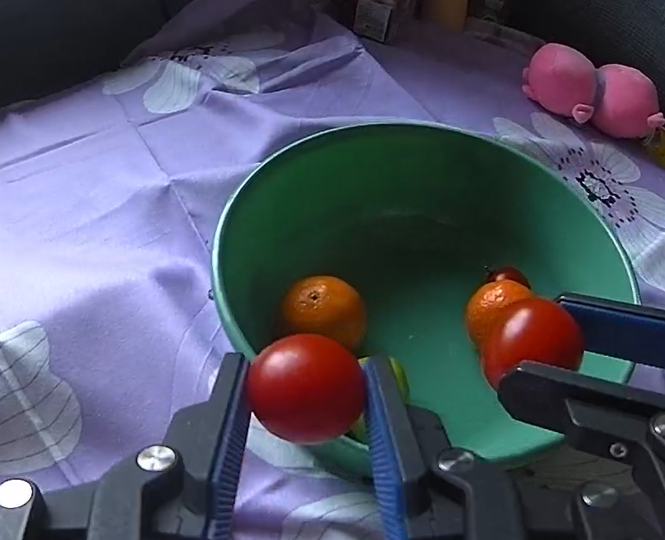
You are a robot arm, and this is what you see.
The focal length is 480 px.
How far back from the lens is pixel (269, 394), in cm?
Around 10.5 centimeters.

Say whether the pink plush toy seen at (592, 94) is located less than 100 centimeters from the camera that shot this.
Yes.

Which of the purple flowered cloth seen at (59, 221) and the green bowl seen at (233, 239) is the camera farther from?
The purple flowered cloth is farther.

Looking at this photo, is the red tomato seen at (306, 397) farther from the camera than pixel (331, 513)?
No.

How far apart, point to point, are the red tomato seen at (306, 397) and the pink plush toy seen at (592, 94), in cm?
Close to 53.5 centimeters.

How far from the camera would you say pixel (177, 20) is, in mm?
Its depth is about 504 millimeters.

